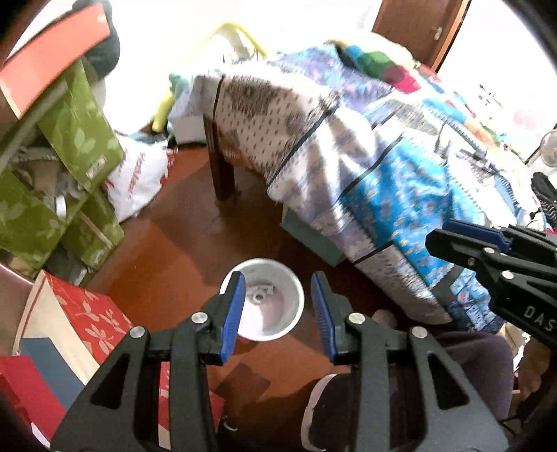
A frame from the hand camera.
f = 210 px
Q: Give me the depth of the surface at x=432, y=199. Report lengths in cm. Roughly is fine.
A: about 29 centimeters
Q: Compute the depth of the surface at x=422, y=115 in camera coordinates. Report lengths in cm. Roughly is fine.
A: about 40 centimeters
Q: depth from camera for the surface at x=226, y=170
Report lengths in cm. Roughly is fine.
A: about 61 centimeters
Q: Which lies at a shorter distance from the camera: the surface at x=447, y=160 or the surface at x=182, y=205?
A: the surface at x=447, y=160
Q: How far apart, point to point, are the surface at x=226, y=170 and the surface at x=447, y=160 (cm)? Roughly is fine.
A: about 58 centimeters
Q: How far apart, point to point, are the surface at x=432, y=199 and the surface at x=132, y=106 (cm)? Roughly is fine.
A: about 106 centimeters
